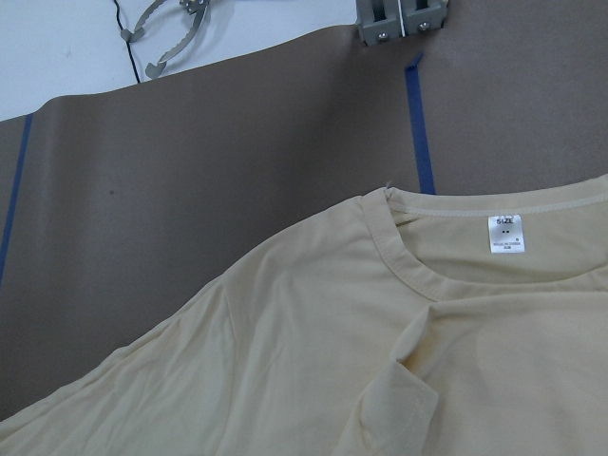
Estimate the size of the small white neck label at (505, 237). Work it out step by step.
Actual size ≈ 2.6 cm
Endpoints: (504, 214), (507, 252)
Size in pixels = √((507 − 504)² + (252 − 214)²) = 38 px
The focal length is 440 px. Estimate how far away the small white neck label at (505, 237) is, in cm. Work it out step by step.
Depth = focal length × actual size / size in pixels = 440 × 2.6 / 38 = 30.1 cm
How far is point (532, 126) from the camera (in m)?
0.309
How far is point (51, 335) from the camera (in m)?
0.374
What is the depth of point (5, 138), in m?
0.475
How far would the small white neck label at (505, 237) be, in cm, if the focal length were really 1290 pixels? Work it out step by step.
Depth = focal length × actual size / size in pixels = 1290 × 2.6 / 38 = 88.3 cm
